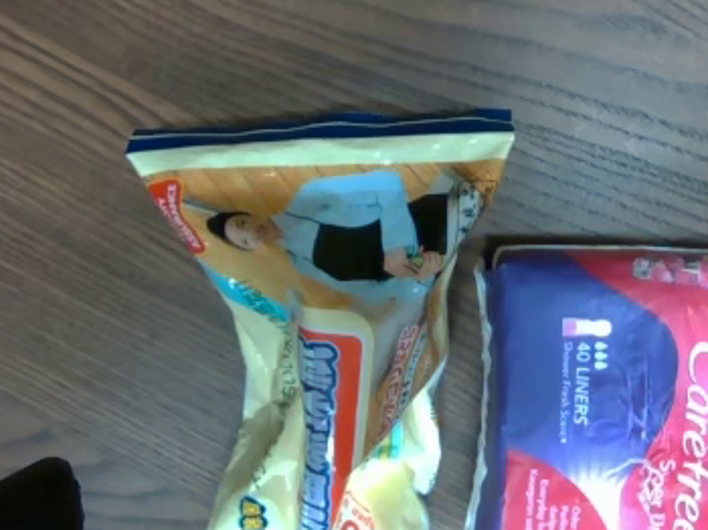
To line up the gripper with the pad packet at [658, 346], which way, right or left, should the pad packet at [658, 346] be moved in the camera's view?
left

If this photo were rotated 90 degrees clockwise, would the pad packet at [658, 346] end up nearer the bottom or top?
bottom

